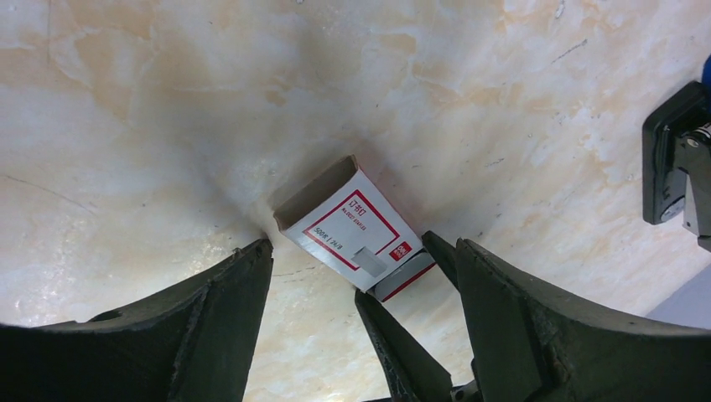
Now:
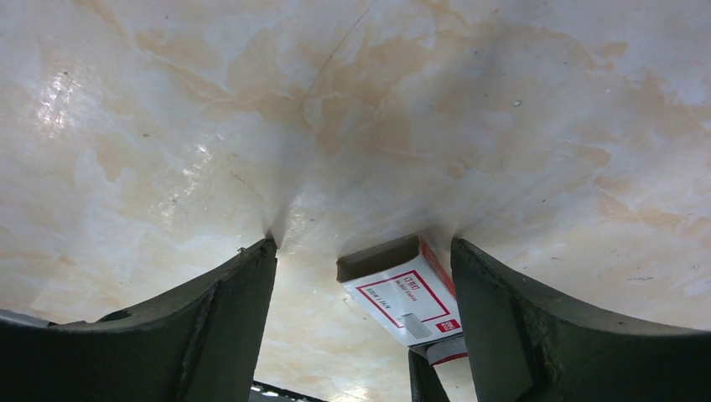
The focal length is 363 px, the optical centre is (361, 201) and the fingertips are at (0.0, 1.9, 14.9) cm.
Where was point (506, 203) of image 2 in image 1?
[344, 119]
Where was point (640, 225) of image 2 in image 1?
[471, 107]
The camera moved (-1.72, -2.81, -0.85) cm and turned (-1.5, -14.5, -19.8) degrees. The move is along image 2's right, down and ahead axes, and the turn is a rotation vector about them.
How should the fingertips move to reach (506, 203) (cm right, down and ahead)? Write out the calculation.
Same point in image 1: (344, 119)
Lens distortion: small
With the camera's turn undone = (344, 119) rotated by (1.5, 14.5, 19.8) degrees = (467, 122)
Disparity in y = 122 − 203 = -81 px
Pixels from centre = 122 − 201 = -79 px
Depth = (focal length × move down − pixels from centre × move ahead) ÷ disparity = (363 × (-2.81) − (-79) × (-0.85)) ÷ (-81) = (-1020.03 − 67.15) ÷ (-81) = -1087.18 ÷ (-81) = 13.4 cm
Right of the camera = (x − centre x) × depth ÷ focal length = (506 − 361) × 13.4 ÷ 363 = 5.4 cm
Down from the camera = (y − centre y) × depth ÷ focal length = (203 − 201) × 13.4 ÷ 363 = 0.1 cm
From the fingertips = (right, down, depth) − fingertips = (5.4, 0.1, 13.4) − (0.0, 1.9, 14.9) = (5.4, -1.8, -1.5) cm
Between the fingers? no
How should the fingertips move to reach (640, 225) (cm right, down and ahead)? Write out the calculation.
Same point in image 1: (471, 107)
Lens distortion: small
With the camera's turn undone = (471, 107) rotated by (1.5, 14.5, 19.8) degrees = (614, 150)
Disparity in y = 150 − 225 = -75 px
Pixels from centre = 150 − 201 = -51 px
Depth = (focal length × move down − pixels from centre × move ahead) ÷ disparity = (363 × (-2.81) − (-51) × (-0.85)) ÷ (-75) = (-1020.03 − 43.35) ÷ (-75) = -1063.38 ÷ (-75) = 14.2 cm
Right of the camera ≈ 11.1 cm
Down from the camera ≈ 1.0 cm
From the fingertips = (right, down, depth) − fingertips = (11.1, 1.0, 14.2) − (0.0, 1.9, 14.9) = (11.1, -0.9, -0.7) cm
Between the fingers? no
